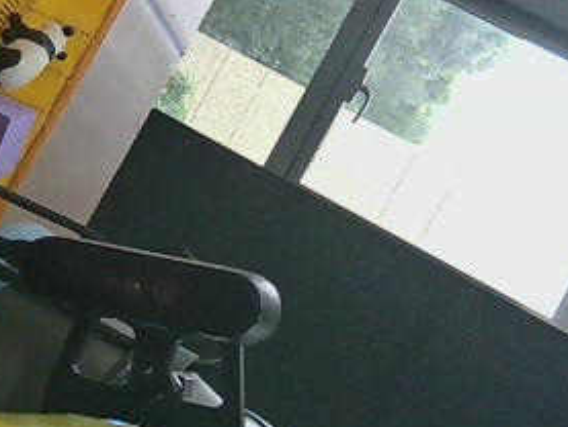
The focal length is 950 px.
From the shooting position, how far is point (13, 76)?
31.38 inches

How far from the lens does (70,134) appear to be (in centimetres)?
114.9

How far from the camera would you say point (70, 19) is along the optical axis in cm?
86.2

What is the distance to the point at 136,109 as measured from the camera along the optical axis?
1350 mm

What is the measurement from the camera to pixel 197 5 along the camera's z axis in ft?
4.53

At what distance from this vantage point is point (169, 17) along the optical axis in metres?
1.28

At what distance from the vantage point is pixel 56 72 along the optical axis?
86.2cm

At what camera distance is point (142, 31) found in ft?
3.96
